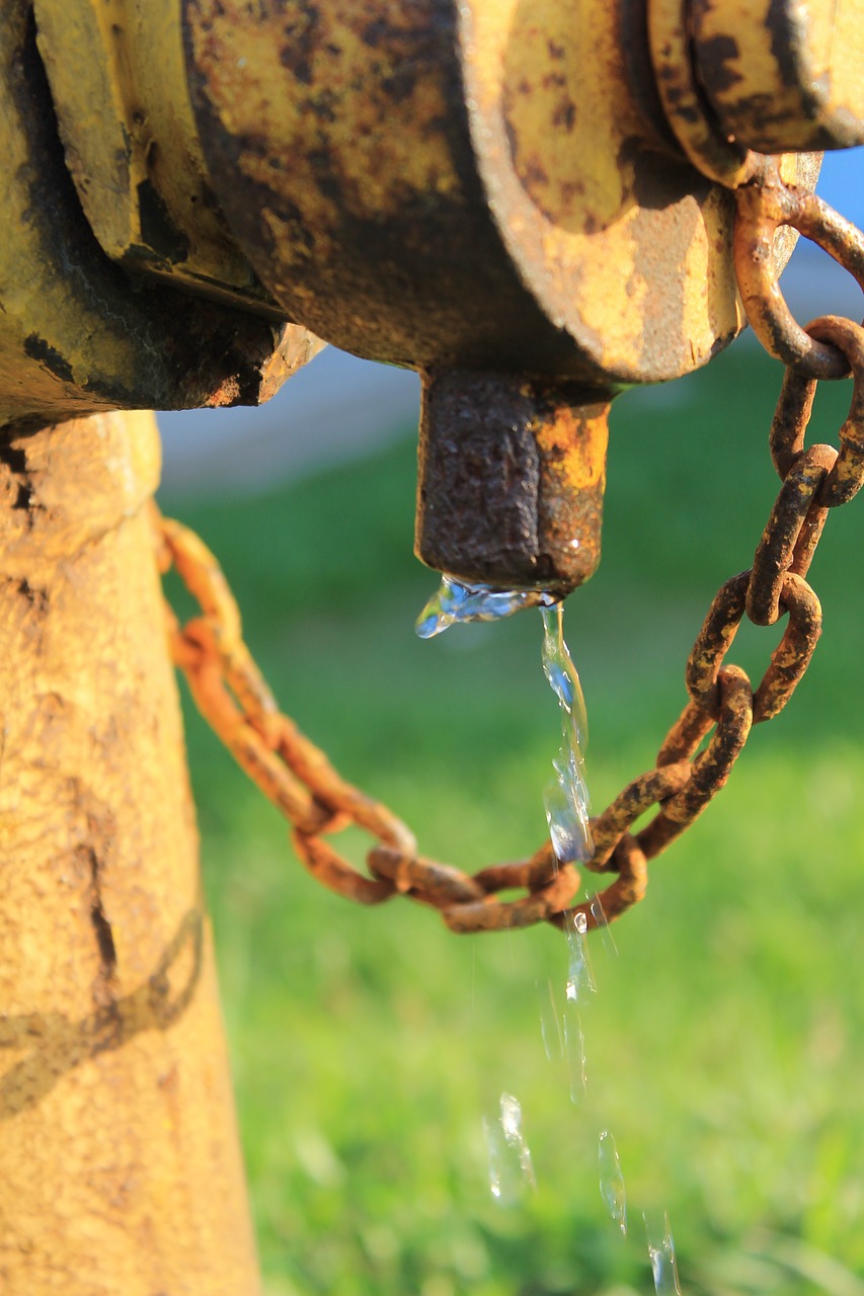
(1) From where the camera is, is the spot at pixel [54, 541] the more distant one compared to the spot at pixel [460, 473]?
A: No
B: Yes
Solution: B
(2) depth of the water drip at nozzle at [474, 605]
A: 0.715 m
B: 0.461 m
Solution: B
(3) Say the depth of the spot at pixel [449, 119].
A: 0.394 m
B: 0.199 m
Solution: A
